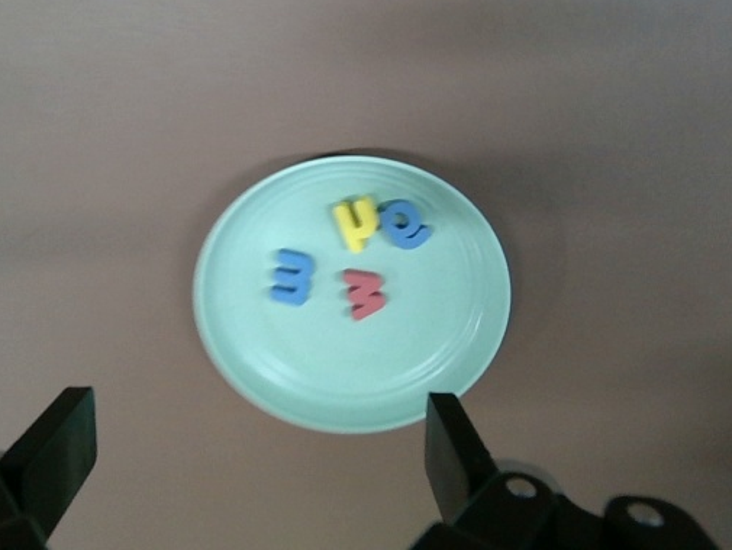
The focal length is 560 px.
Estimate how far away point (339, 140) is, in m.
0.349
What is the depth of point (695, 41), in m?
0.316
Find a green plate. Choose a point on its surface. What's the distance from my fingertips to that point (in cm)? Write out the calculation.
Where the fingertips would meet: at (262, 420), depth ~ 16.4 cm
Green plate: at (323, 369), depth ~ 39.9 cm
Forward = object depth - fingertip depth = 39.9 - 16.4 = 23.5 cm
Right of the fingertips ~ 2.9 cm
Down from the fingertips ~ 5.2 cm
Distance = sqrt(forward**2 + right**2 + down**2) = sqrt(23.5**2 + 2.9**2 + 5.2**2) = 24.2 cm
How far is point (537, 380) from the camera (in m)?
0.397
